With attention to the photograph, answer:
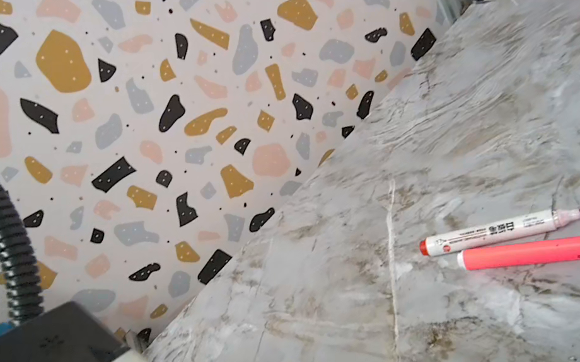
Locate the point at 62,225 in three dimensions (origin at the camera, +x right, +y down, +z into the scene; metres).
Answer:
(-0.294, 0.056, 0.560)

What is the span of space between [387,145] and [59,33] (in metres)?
0.418

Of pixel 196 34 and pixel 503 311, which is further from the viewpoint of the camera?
pixel 196 34

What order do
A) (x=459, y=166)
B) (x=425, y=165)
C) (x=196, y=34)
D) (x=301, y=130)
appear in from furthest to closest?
(x=301, y=130)
(x=196, y=34)
(x=425, y=165)
(x=459, y=166)

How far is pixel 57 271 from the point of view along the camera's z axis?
0.565 m

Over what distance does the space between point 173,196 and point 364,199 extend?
0.916ft

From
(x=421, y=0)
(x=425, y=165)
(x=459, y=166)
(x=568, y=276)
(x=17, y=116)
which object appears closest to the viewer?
(x=568, y=276)

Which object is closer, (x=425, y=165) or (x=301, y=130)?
(x=425, y=165)

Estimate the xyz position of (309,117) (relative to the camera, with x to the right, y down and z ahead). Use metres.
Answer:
(0.032, -0.092, 0.681)

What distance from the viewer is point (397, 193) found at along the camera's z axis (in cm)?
46.5

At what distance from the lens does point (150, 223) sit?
60.5cm

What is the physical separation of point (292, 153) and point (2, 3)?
0.397 m

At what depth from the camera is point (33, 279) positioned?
0.423 ft

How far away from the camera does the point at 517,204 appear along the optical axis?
1.167ft

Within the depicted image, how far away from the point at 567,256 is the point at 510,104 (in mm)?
216

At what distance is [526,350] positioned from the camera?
267mm

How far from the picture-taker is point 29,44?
521mm

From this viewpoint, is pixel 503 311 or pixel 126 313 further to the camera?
pixel 126 313

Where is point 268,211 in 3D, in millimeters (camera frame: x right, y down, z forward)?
(-33, 47, 675)

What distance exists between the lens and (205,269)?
64.7cm

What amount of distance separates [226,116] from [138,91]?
0.398ft

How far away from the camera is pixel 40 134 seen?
538 mm

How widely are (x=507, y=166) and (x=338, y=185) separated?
212 mm
